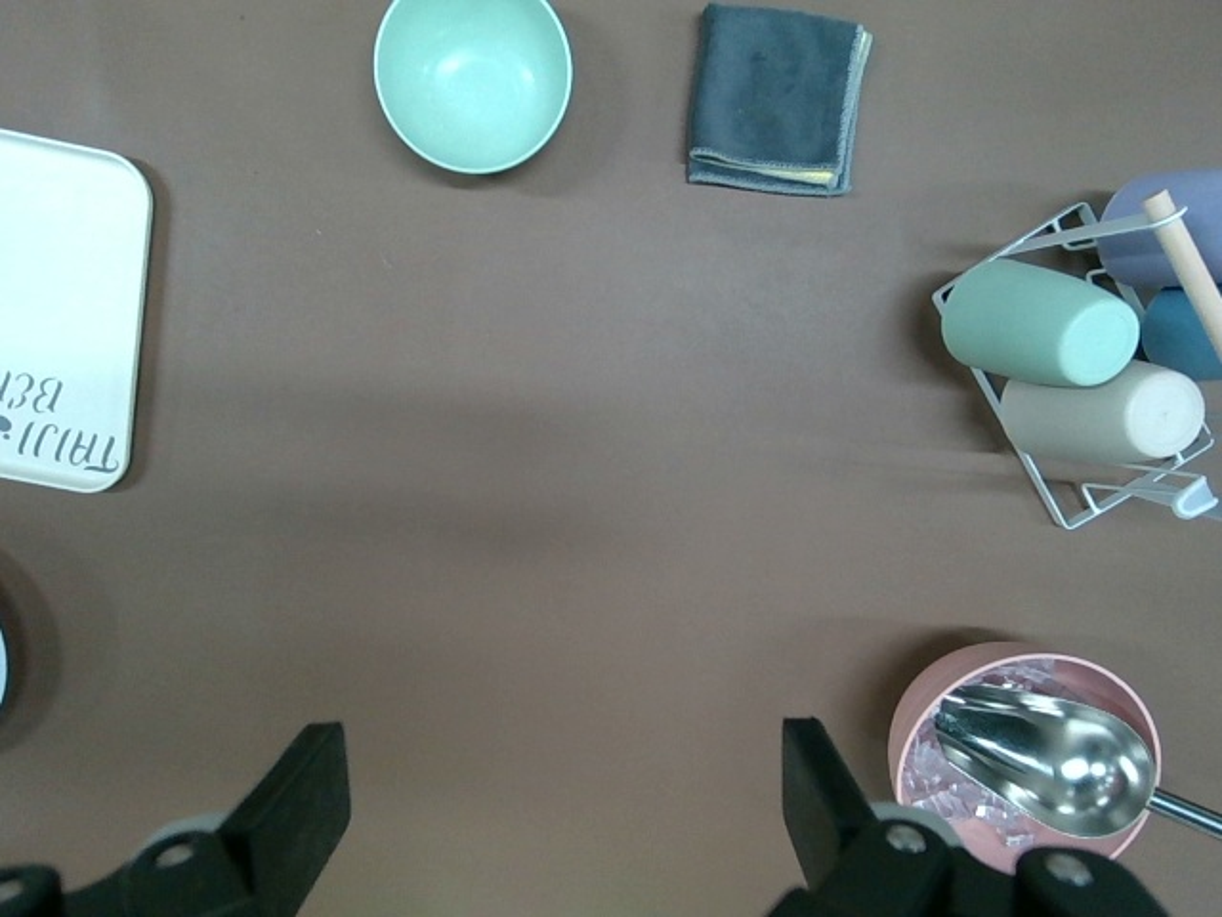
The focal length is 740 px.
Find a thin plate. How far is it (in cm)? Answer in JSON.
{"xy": [73, 201], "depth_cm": 55.8}
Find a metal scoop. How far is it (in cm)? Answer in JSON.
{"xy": [1054, 755], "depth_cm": 55.0}
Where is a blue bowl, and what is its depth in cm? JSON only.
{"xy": [472, 75], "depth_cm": 54.5}
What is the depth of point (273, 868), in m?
0.116
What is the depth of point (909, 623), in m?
0.619
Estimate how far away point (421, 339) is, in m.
0.581
